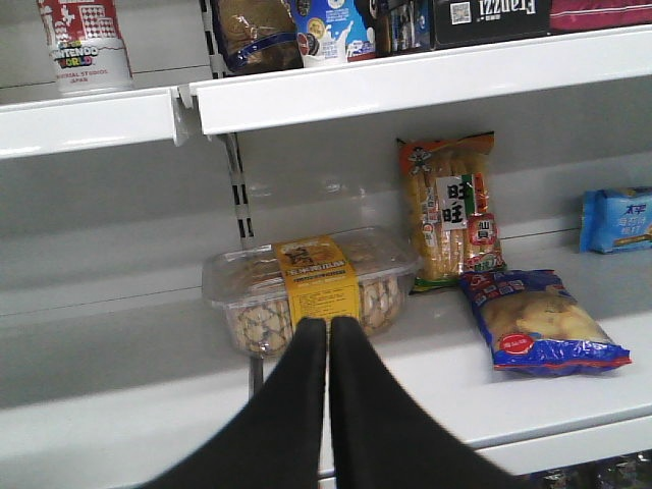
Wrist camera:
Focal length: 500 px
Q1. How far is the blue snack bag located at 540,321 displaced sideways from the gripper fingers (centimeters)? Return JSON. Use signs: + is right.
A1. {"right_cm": 21.2}

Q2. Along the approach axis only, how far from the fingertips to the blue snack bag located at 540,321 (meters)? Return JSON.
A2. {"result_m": 0.325}

